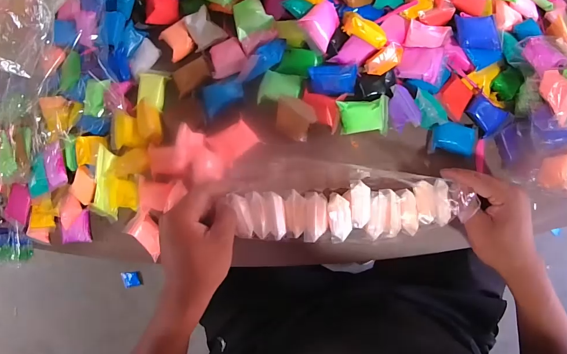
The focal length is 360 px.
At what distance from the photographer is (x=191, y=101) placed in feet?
1.50

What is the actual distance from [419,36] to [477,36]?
0.08m

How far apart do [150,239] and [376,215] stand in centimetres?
29.3

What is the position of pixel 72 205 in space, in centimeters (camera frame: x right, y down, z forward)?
(-31.6, 5.3, 46.7)

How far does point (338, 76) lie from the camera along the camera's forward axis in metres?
0.41

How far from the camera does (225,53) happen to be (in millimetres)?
452

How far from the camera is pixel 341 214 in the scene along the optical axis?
1.269 feet

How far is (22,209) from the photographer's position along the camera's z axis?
45.6 cm

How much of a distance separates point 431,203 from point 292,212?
0.16 meters

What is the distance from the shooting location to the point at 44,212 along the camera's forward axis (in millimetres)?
466

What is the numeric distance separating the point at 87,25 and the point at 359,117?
41.7 cm

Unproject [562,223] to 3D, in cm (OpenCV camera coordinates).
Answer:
(95.2, 20.2, 95.0)

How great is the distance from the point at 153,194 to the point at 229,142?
127 mm

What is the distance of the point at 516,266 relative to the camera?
0.31 metres

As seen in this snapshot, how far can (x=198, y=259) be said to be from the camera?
1.124ft

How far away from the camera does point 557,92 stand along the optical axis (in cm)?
29.6

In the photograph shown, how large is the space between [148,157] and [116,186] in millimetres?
60

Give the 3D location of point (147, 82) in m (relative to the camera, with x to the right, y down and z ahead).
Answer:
(-0.194, -0.126, 0.464)
